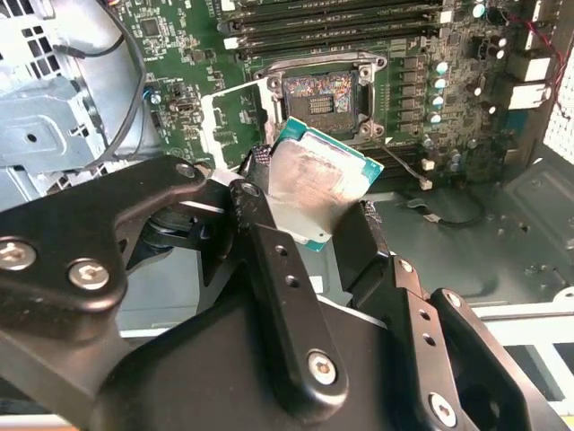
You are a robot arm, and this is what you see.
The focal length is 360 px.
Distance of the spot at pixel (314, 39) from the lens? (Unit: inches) 10.3 in.
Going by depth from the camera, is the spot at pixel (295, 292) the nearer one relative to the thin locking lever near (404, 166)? Yes.
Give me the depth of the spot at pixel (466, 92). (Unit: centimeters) 28.3 cm.
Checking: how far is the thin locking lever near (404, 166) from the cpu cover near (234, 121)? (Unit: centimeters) 15.3 cm.
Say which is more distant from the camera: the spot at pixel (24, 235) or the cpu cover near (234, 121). The cpu cover near (234, 121).
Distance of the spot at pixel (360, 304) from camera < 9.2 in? Yes.
